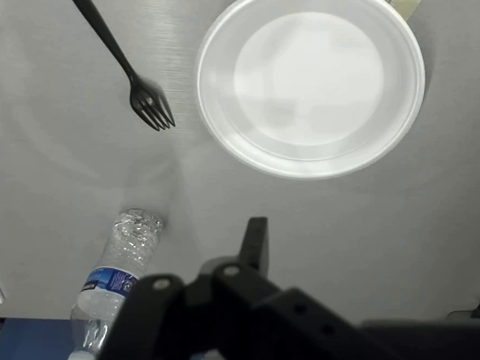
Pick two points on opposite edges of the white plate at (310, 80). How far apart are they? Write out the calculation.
Actual size ≈ 21.6 cm
Opposite edges: (196, 80), (424, 80)
Size in the image = 424 - 196 = 228 px
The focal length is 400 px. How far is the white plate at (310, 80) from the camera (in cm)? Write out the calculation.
Distance from the camera = focal length * actual size / size in the image = 400 * 21.6 / 228 = 37.9 cm
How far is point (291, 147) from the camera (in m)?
0.46
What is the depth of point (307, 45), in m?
0.38
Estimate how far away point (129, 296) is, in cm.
10.4
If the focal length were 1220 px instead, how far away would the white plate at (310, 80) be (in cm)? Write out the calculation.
Distance from the camera = focal length * actual size / size in the image = 1220 * 21.6 / 228 = 115.6 cm
